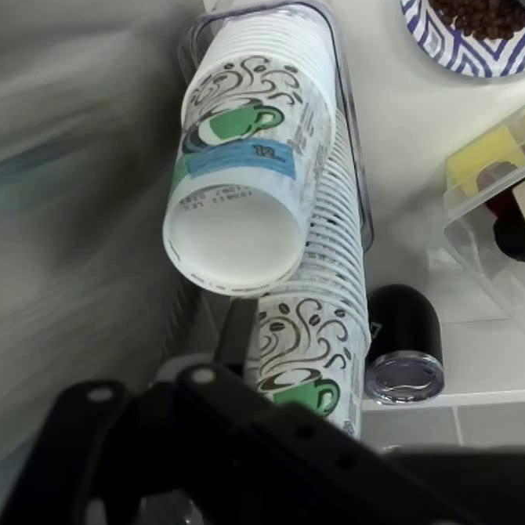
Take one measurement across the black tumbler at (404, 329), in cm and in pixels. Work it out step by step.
Physical span ≈ 12.7 cm
Edge pixels: (404, 285), (404, 403)
Apparent span = 403 − 285 = 118 px
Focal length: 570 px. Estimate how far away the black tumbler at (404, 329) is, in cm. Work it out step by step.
Depth = focal length × physical span ÷ apparent span = 570 × 12.7 ÷ 118 = 61.3 cm
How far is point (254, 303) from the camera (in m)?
0.154
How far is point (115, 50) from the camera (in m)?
0.320
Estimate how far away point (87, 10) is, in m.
0.297
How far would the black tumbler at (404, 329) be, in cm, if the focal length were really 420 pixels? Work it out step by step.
Depth = focal length × physical span ÷ apparent span = 420 × 12.7 ÷ 118 = 45.2 cm
